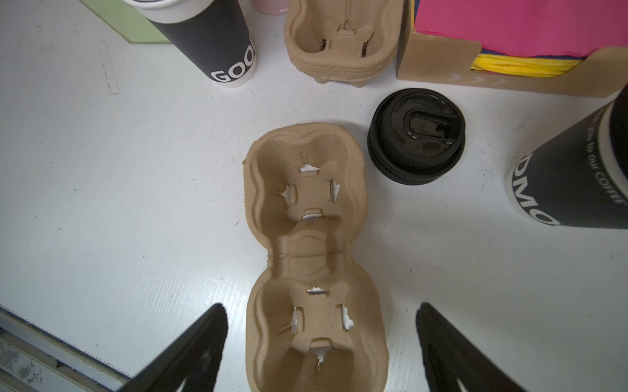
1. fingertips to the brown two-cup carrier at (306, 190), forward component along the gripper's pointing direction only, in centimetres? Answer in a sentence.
The fingertips would come level with the brown two-cup carrier at (306, 190) after a forward move of 14.7 cm.
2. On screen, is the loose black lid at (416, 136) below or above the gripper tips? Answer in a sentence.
In the image, the loose black lid at (416, 136) is above the gripper tips.
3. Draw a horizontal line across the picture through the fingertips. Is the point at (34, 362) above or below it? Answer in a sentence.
In the picture, the point at (34, 362) is below the fingertips.
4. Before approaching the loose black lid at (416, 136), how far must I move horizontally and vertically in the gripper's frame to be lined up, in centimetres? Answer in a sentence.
In the tool frame, pointing the fingers straight at the loose black lid at (416, 136) calls for a shift of 8.9 cm to the right and 4.3 cm up.
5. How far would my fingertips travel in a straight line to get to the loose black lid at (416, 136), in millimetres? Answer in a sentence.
From the fingertips, the distance to the loose black lid at (416, 136) comes to 169 mm.
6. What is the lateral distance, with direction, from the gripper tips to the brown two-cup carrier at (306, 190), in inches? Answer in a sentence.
The off-center distance of the brown two-cup carrier at (306, 190) from the gripper centerline is 0.5 in to the left.
